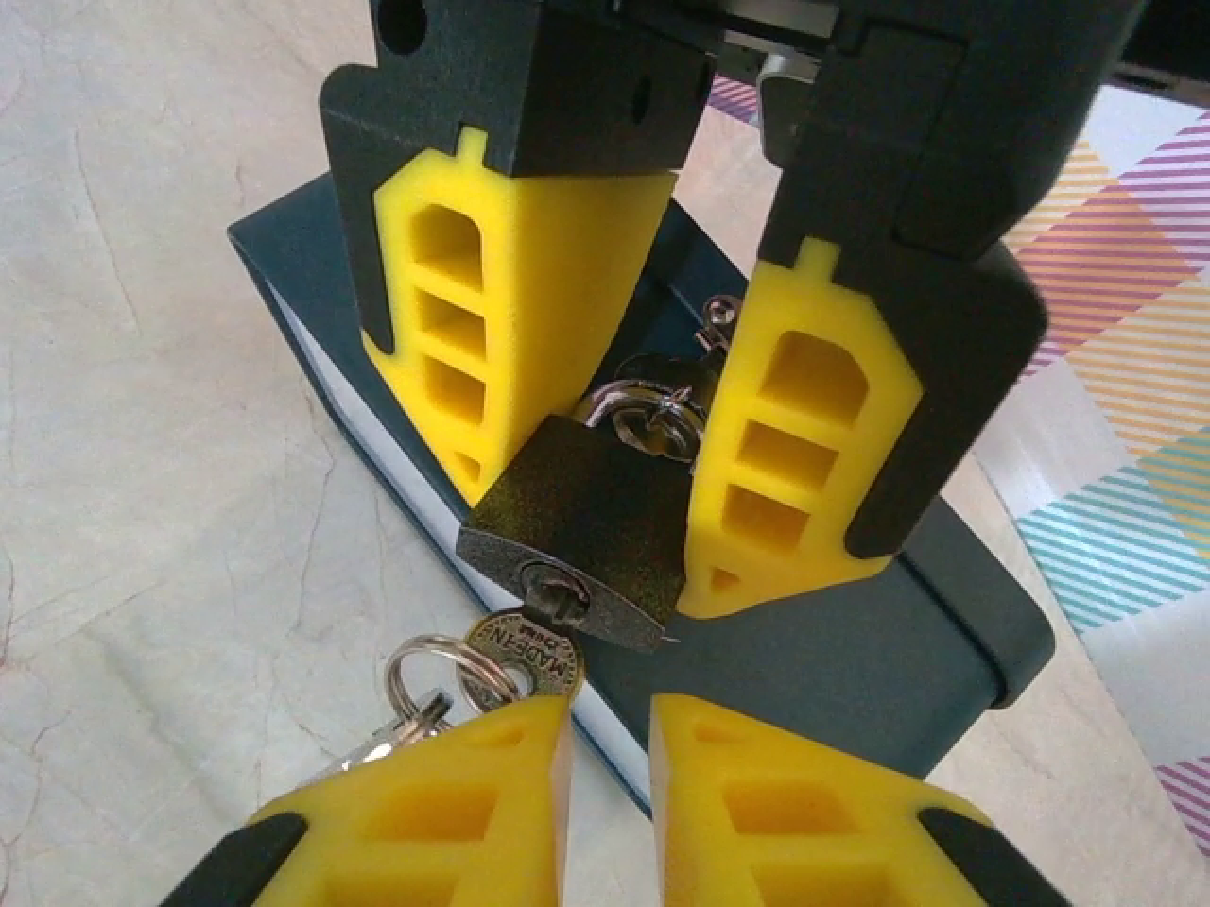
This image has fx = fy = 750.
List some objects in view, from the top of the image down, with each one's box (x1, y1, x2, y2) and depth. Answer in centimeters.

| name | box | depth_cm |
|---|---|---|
| colorful patterned cloth | [976, 89, 1210, 856] | 49.0 |
| brass key | [458, 565, 586, 712] | 12.3 |

